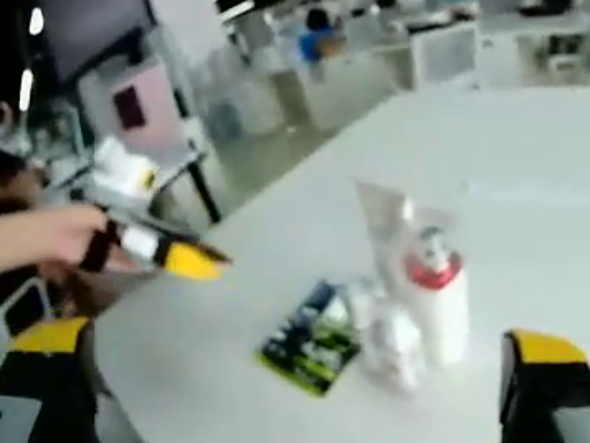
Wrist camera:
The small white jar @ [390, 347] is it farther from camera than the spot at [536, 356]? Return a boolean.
True

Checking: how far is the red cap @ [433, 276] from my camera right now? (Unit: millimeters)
253 millimeters, roughly.

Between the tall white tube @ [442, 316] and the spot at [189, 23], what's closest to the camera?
the tall white tube @ [442, 316]

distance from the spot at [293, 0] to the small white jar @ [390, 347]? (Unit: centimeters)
I'd say 540 centimeters.

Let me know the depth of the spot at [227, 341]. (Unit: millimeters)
Maybe 444 millimeters.

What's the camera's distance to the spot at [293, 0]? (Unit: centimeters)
Close to 448 centimeters.

